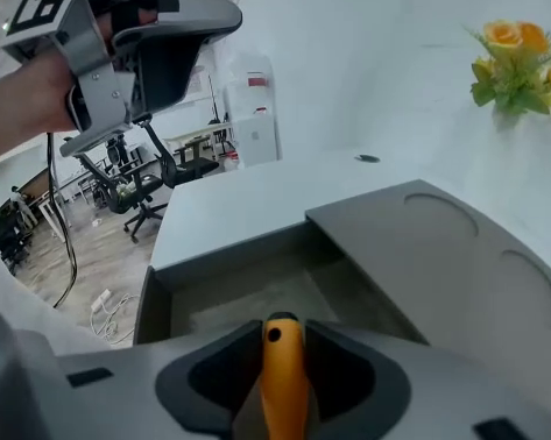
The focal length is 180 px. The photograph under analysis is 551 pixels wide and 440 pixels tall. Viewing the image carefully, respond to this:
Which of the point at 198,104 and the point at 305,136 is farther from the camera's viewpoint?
the point at 198,104

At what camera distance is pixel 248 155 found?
1.208 meters

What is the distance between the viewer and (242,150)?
118.3 cm

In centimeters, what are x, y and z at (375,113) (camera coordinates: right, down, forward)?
(28.4, -31.4, 42.7)

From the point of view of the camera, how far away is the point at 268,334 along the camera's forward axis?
0.097 meters

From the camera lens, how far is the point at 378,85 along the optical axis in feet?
1.253

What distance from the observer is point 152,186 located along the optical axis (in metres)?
1.332

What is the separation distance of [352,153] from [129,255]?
1636mm

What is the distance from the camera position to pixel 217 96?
3083 mm

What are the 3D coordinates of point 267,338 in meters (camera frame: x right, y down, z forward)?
(-0.006, 0.073, 0.095)

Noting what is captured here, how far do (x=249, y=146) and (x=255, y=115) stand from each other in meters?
0.205

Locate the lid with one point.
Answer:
(445, 270)

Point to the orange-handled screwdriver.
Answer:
(284, 399)

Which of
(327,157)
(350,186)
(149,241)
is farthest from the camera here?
(149,241)

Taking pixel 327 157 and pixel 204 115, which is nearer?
pixel 327 157

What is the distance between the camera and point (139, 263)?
1.094 meters

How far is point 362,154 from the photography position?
17.07 inches

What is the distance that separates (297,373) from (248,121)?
1253 mm

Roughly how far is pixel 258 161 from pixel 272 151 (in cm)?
11.9
